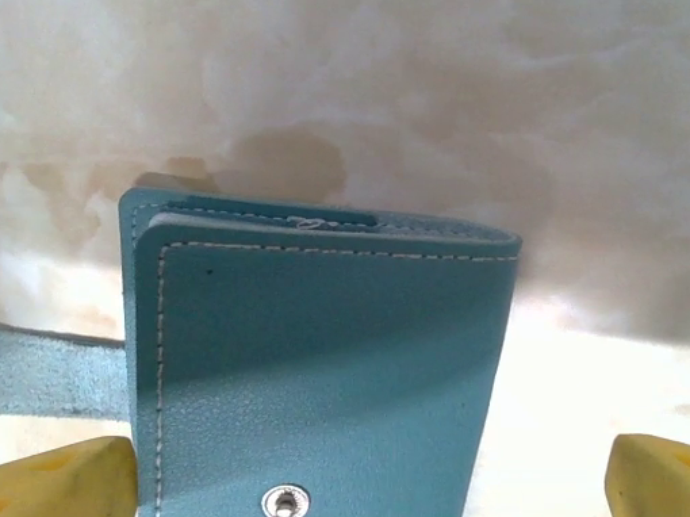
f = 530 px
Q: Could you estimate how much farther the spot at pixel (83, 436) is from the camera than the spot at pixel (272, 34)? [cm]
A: About 4.4 centimetres.
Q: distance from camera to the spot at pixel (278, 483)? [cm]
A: About 10.3 centimetres.
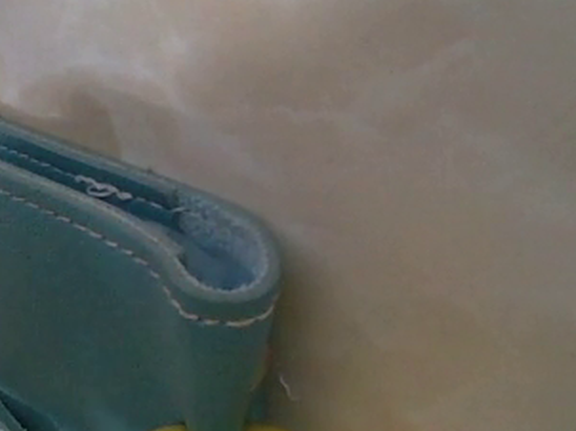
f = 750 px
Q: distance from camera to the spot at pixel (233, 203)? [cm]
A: About 9.3 centimetres.
